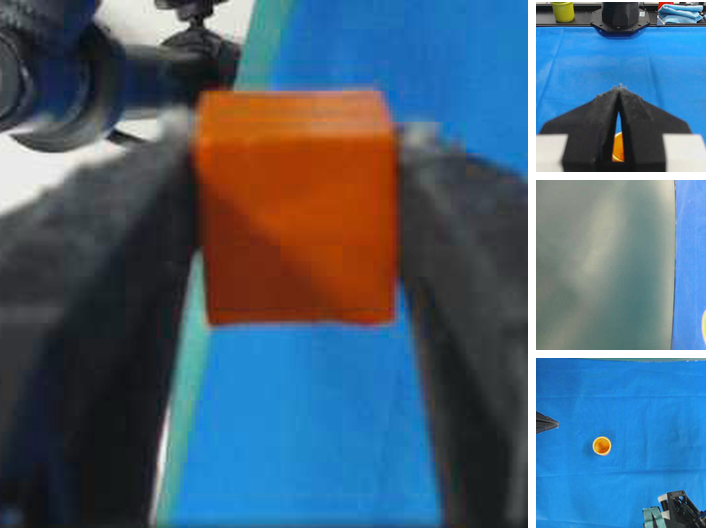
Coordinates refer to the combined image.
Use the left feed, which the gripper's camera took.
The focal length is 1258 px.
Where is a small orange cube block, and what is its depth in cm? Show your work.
Pixel: (297, 203)
Opposite edges: (295, 91), (295, 324)
Size in pixels = 324 − 91 = 233 px
Actual size ≈ 2.9 cm
Distance from the camera = focal length × actual size / size in pixels = 1258 × 2.9 / 233 = 15.7 cm
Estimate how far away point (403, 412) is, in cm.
42.0
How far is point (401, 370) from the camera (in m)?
0.42
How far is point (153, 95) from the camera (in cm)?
35.5
